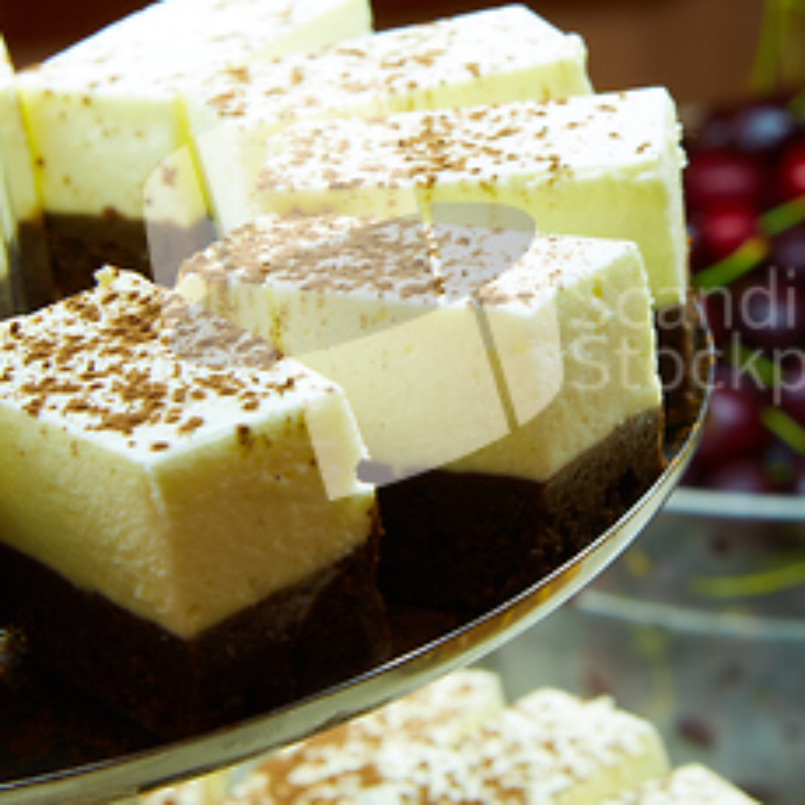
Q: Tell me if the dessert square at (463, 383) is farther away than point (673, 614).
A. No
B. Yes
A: A. No
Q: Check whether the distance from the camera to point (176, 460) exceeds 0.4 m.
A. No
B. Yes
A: A. No
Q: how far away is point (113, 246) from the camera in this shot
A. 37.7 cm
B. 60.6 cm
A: A. 37.7 cm
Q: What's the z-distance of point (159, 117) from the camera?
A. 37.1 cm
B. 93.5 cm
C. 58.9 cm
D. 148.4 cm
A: A. 37.1 cm
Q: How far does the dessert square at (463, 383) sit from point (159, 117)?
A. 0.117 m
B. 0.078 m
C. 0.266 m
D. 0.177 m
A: B. 0.078 m
